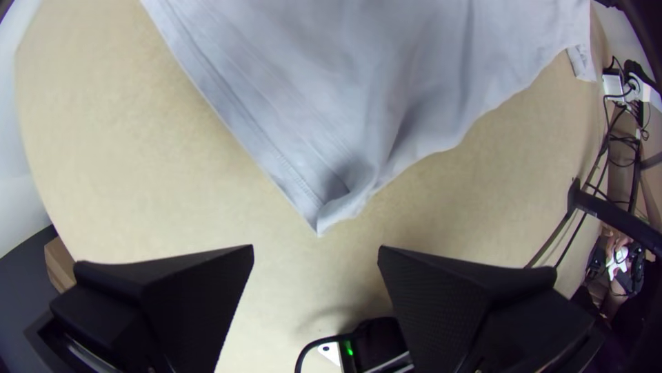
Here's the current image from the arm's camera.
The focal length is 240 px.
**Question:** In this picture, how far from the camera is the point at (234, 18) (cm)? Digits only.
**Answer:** 12.8

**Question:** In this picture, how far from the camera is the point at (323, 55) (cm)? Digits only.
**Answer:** 13.1

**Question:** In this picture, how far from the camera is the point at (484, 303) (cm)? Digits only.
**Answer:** 4.1

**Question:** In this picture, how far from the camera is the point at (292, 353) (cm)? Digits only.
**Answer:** 21.0

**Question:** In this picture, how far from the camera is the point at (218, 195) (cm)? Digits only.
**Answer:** 16.1

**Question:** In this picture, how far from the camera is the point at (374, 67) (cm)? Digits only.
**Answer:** 12.9

